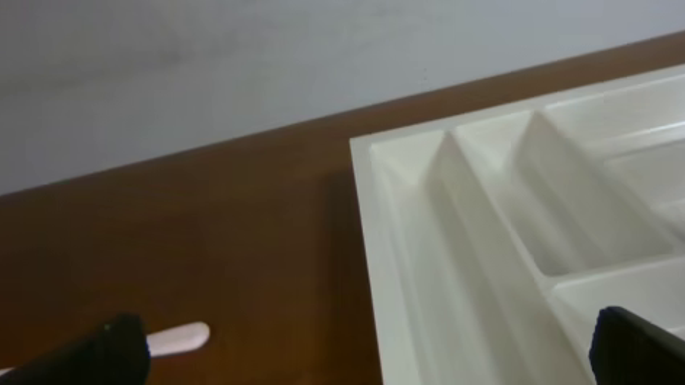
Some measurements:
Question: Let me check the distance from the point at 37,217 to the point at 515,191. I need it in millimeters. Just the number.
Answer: 532

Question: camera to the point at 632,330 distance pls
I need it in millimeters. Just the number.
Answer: 80

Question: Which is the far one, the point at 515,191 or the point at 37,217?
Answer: point at 37,217

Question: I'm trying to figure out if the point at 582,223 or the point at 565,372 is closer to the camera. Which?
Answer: point at 565,372

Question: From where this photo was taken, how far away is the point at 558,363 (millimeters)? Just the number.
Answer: 240

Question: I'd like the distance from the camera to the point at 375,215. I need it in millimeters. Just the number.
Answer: 338

